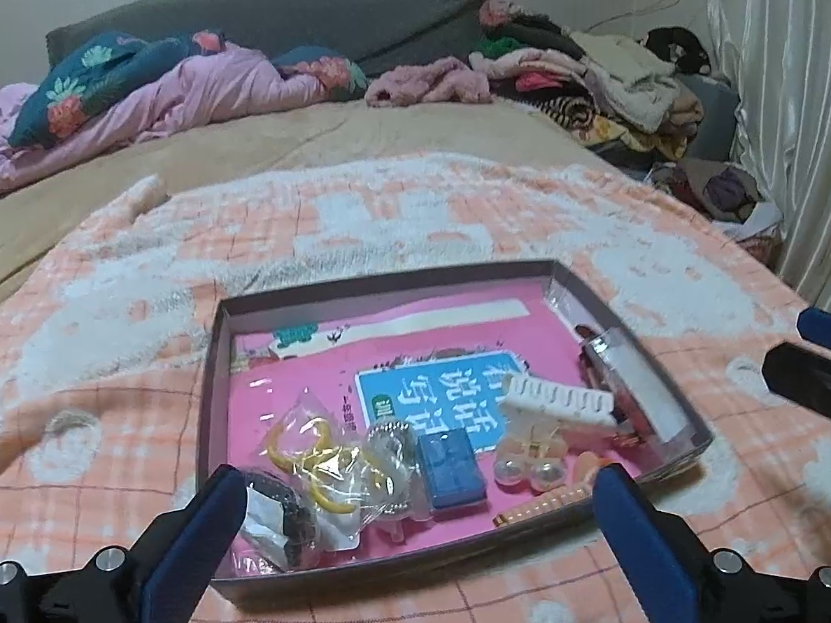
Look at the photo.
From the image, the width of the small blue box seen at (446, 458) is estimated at 3.0 cm.
